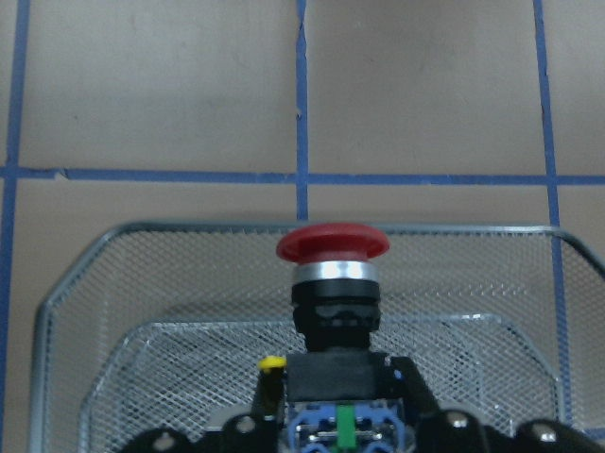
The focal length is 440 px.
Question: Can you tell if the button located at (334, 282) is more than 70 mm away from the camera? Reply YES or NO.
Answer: YES

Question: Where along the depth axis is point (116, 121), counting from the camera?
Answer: 369 mm

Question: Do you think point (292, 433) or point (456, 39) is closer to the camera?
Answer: point (292, 433)

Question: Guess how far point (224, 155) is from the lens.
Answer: 377 mm

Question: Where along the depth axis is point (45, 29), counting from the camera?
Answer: 371 mm

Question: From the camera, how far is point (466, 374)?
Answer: 380 mm

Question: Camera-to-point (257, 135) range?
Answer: 383 mm

